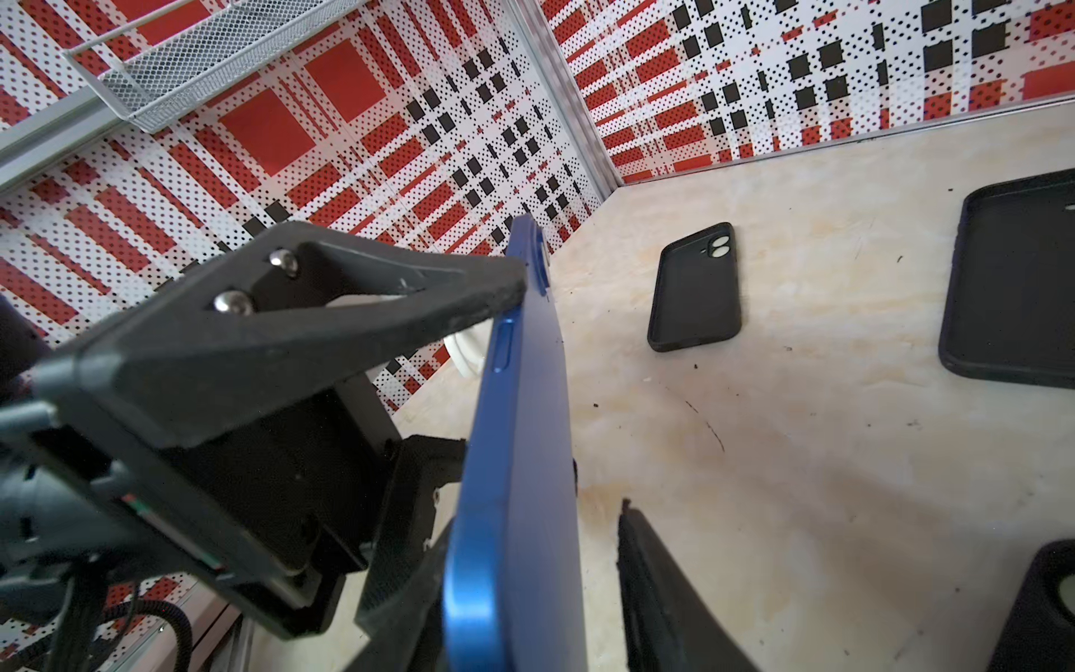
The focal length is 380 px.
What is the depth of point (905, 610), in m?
0.146
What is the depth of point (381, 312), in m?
0.083
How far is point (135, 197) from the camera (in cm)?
40.7
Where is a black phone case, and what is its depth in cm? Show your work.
Position in the image: (696, 316)
Edge pixels: (655, 289), (738, 284)
Apparent size = √((738 − 655)² + (289 − 284)²) = 83 px
Physical size ≈ 7.6 cm
Distance = focal length × physical size / apparent size = 380 × 7.6 / 83 = 34.8 cm
